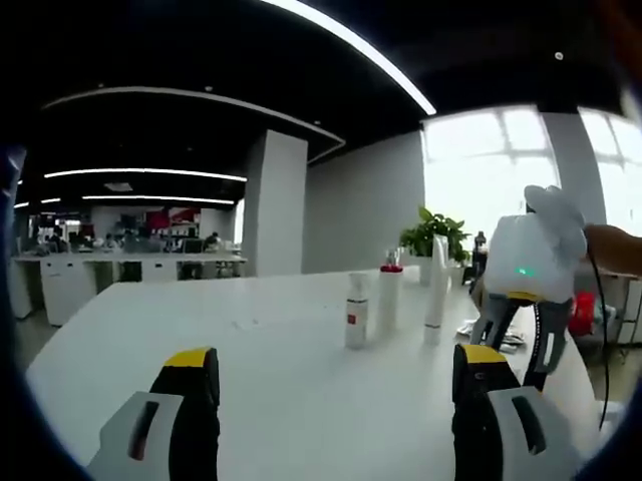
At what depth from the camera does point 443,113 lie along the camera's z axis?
200.9cm

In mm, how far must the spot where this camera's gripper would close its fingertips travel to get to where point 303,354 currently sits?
210

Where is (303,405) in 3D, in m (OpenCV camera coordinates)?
(-0.030, 0.162, 0.182)

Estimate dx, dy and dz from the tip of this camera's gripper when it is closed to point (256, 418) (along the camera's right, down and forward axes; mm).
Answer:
(-71, 111, 27)

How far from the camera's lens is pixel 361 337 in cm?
32.6

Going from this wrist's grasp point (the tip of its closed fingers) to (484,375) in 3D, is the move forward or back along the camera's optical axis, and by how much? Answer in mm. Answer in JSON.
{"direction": "back", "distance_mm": 67}

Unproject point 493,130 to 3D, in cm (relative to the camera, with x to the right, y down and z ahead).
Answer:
(186.5, -142.2, 161.0)

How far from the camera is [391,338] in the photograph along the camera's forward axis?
14.40 inches

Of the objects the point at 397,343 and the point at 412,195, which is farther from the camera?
the point at 412,195

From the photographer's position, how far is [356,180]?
3.141 meters

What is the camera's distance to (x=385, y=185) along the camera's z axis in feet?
9.027

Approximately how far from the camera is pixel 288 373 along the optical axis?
0.244 meters

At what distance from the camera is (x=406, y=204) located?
2516 mm

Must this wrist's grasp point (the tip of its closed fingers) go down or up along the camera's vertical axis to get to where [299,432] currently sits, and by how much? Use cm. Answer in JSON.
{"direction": "down", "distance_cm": 11.3}

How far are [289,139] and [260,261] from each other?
1.824 metres

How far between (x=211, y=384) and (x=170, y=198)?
5.724 meters

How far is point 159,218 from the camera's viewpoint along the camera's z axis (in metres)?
3.511

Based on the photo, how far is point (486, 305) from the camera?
0.511 feet

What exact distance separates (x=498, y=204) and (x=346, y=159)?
244.0 centimetres

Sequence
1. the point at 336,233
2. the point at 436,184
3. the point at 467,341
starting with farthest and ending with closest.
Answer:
the point at 336,233
the point at 436,184
the point at 467,341

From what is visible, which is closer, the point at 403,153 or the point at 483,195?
the point at 483,195

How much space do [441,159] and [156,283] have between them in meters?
2.848

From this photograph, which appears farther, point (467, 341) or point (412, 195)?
point (412, 195)

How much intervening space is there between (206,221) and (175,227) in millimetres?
835

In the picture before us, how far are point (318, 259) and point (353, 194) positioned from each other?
1303mm

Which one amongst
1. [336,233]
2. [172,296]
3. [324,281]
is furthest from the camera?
[336,233]

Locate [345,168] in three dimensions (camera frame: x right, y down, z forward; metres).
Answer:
(0.225, -1.401, 3.326)
